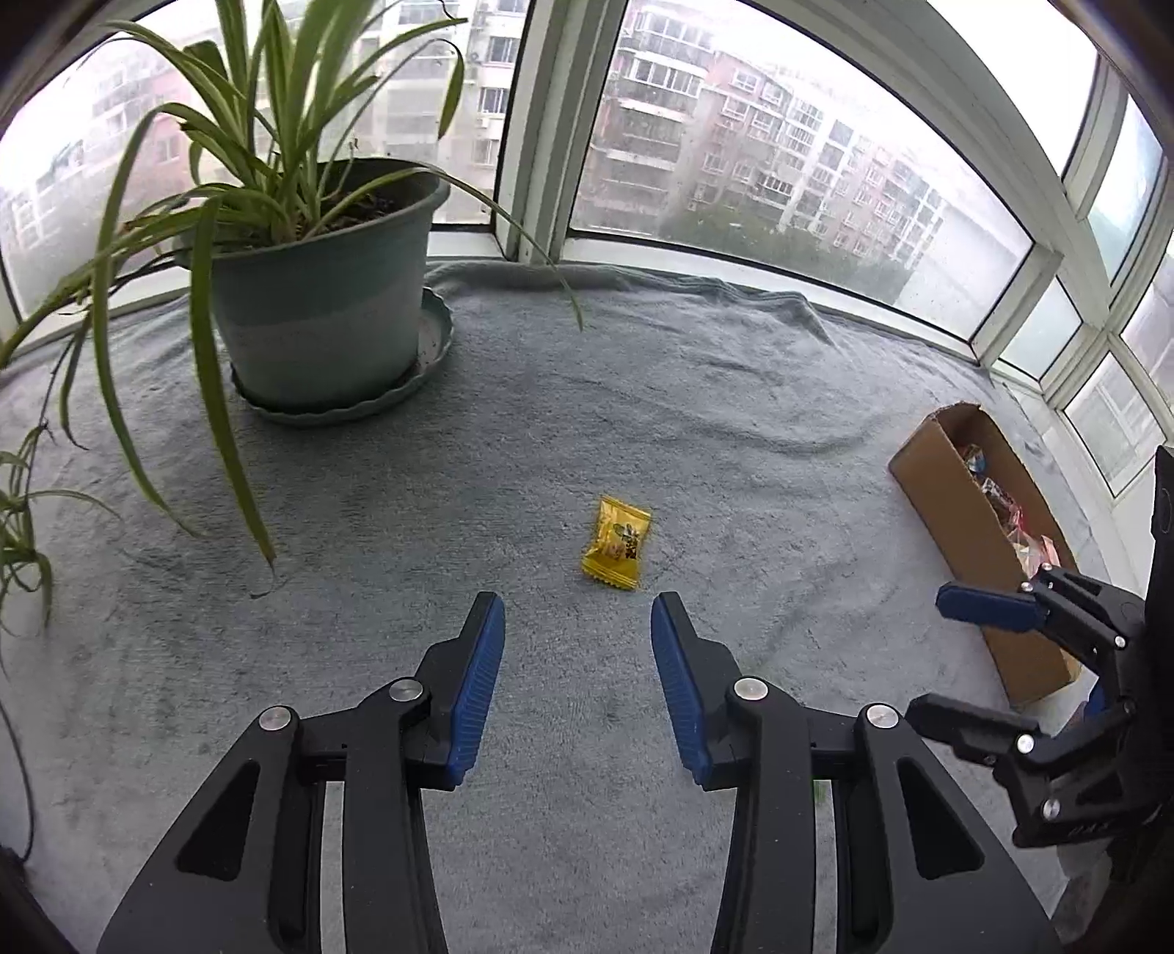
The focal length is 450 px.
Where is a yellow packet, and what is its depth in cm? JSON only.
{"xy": [618, 544], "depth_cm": 21.1}
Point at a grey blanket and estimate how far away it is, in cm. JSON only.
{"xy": [735, 412], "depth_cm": 30.6}
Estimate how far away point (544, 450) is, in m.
0.25
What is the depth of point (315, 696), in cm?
14.7
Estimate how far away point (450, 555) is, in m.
0.20
